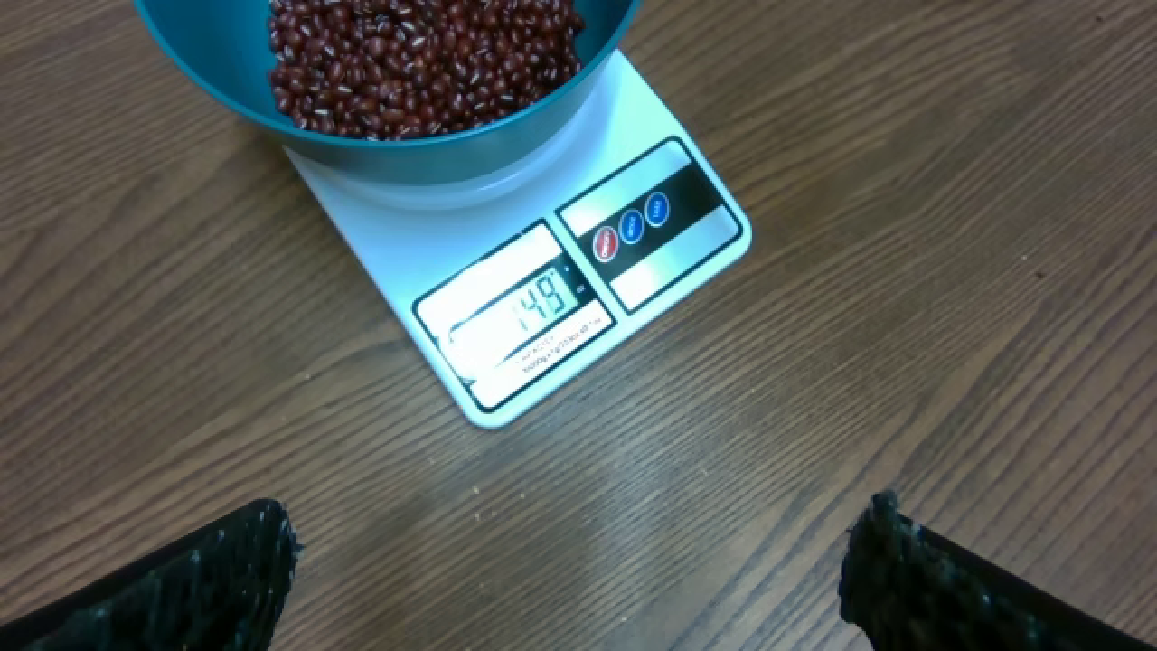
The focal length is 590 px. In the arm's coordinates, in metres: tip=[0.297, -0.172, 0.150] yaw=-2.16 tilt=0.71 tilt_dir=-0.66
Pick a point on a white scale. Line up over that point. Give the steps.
White scale: at (532, 259)
Spot straight below the gripper: (553, 501)
Gap right in the image ≈ -0.012 m
Gap up in the image ≈ 0.099 m
Image right, in the arm's axes = (cos(yaw), sin(yaw)) = (cos(-2.16), sin(-2.16)) = (-0.556, -0.831)
Image up, in the arm's axes = (-sin(yaw), cos(yaw)) = (0.831, -0.556)
Move = gap right × image right + gap up × image up = -0.012 × (-0.556, -0.831) + 0.099 × (0.831, -0.556) = (0.089, -0.045) m
Target = tip + move = (0.297, -0.172) + (0.089, -0.045) = (0.386, -0.217) m
Distance to move = √(0.089² + (-0.045)²) = 0.100 m
Lined up already (within 0.02 m)? 0.100 ≥ 0.02, so no
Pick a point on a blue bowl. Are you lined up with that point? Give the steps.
Blue bowl: at (210, 33)
Spot straight below the gripper: (553, 501)
Gap right in the image ≈ -0.126 m
Gap up in the image ≈ 0.158 m
Image right, in the arm's axes = (cos(yaw), sin(yaw)) = (cos(-2.16), sin(-2.16)) = (-0.556, -0.831)
Image up, in the arm's axes = (-sin(yaw), cos(yaw)) = (0.831, -0.556)
Move = gap right × image right + gap up × image up = -0.126 × (-0.556, -0.831) + 0.158 × (0.831, -0.556) = (0.201, 0.017) m
Target = tip + move = (0.297, -0.172) + (0.201, 0.017) = (0.498, -0.155) m
Distance to move = √(0.201² + 0.017²) = 0.202 m
Lined up (within 0.02 m)? 0.202 ≥ 0.02, so no
